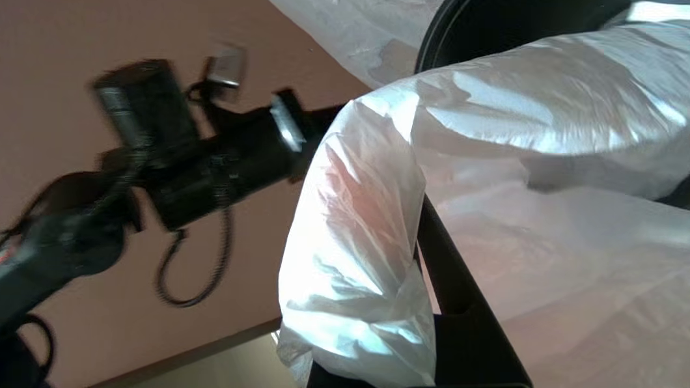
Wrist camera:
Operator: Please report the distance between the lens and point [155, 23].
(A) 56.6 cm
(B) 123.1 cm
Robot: (A)
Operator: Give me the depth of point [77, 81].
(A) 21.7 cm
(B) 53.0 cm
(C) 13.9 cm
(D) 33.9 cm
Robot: (B)
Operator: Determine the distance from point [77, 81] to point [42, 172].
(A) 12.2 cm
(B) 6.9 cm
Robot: (A)
